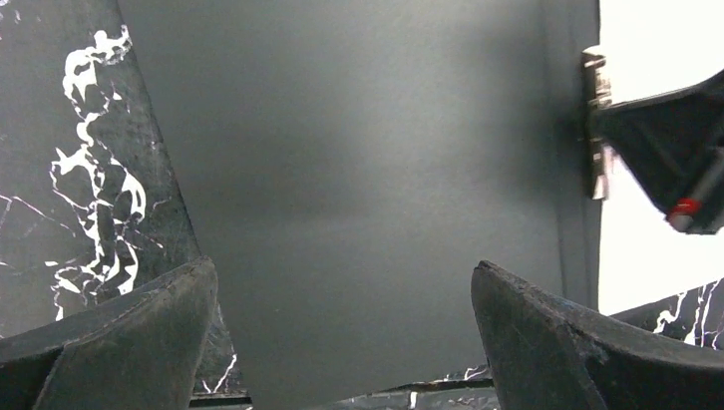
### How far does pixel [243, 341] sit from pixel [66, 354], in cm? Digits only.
23.3

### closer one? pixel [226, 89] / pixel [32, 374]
pixel [32, 374]

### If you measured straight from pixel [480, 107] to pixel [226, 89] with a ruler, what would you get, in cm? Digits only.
16.6

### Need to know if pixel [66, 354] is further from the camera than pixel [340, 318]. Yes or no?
No

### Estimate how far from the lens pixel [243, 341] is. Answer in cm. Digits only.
29.1

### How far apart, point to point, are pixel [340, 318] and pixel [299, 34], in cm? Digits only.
19.2

